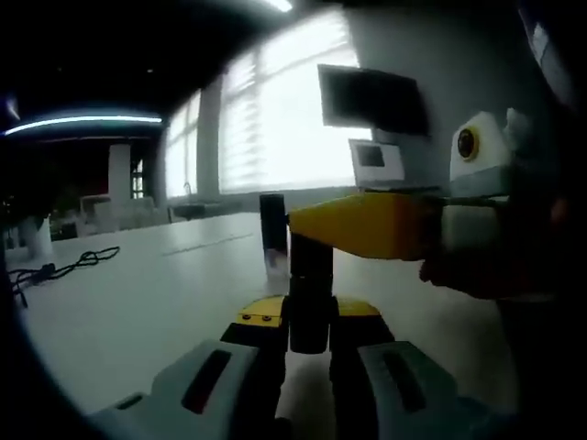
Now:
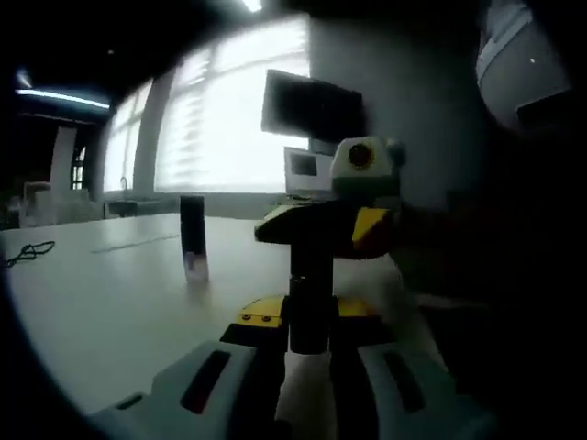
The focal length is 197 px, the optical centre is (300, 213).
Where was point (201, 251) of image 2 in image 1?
[283, 248]
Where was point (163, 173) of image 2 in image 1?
[227, 176]
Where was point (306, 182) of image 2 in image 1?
[375, 174]
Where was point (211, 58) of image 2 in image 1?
[256, 61]
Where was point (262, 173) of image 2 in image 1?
[329, 168]
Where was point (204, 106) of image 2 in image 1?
[260, 109]
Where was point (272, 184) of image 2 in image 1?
[340, 178]
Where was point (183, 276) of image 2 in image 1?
[264, 273]
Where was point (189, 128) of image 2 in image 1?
[248, 132]
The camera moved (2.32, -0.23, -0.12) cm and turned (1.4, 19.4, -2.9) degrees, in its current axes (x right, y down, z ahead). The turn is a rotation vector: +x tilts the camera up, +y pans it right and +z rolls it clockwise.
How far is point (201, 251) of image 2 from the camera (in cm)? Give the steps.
Match in image 1: (283, 248)
Lens distortion: too large to triangulate
Depth ≈ 23.9 cm
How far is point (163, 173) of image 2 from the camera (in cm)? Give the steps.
Match in image 1: (227, 176)
Lens distortion: too large to triangulate
Depth ≈ 165.6 cm
